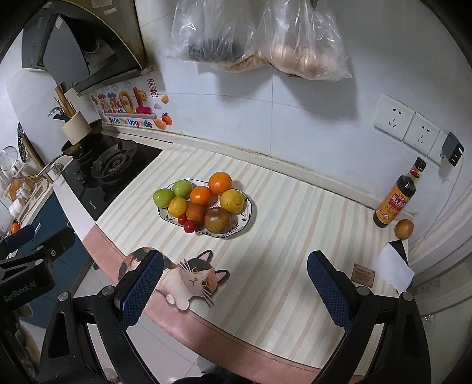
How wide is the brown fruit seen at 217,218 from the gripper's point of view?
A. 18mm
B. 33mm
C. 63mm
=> C. 63mm
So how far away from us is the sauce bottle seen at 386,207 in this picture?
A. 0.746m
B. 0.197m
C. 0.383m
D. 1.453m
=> C. 0.383m
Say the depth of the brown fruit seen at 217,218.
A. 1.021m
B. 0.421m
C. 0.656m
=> B. 0.421m
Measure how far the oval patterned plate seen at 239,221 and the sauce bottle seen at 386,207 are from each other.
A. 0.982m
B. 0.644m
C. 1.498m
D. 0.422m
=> D. 0.422m
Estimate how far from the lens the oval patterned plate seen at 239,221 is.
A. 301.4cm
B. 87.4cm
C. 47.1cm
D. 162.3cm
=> C. 47.1cm
